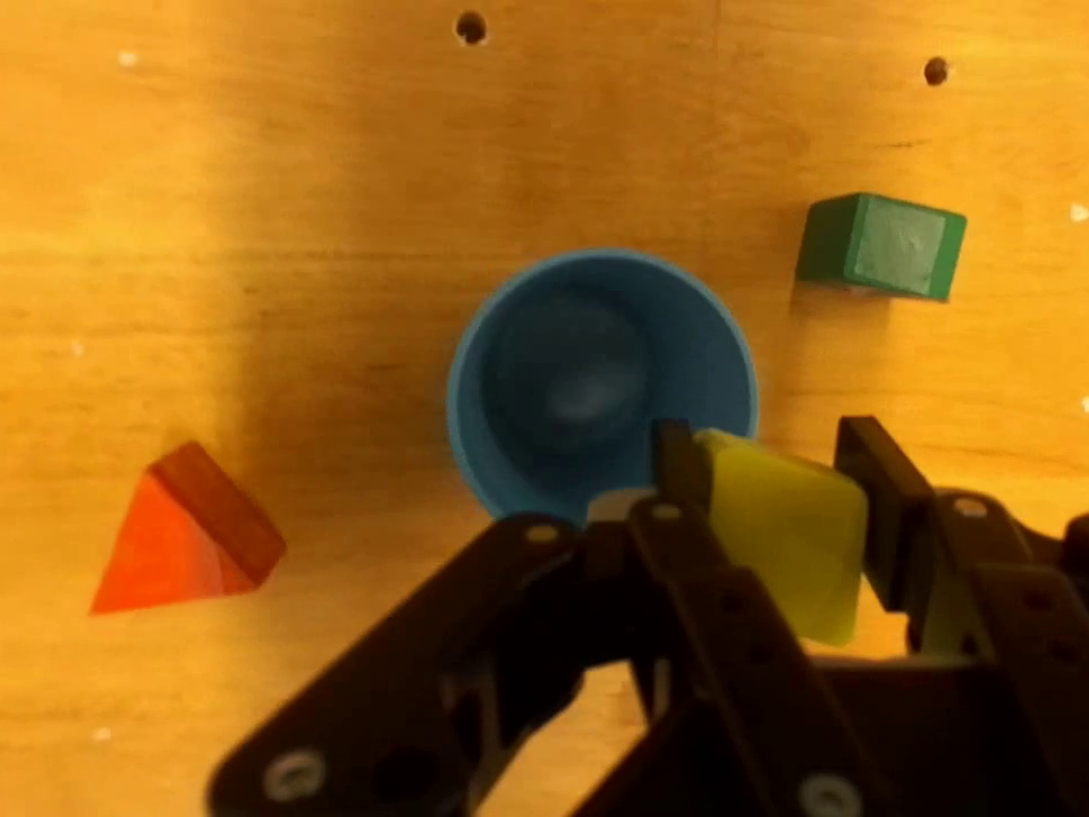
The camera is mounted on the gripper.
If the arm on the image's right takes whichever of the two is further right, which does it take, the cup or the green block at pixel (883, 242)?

The green block

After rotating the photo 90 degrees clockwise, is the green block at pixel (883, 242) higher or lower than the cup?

Lower

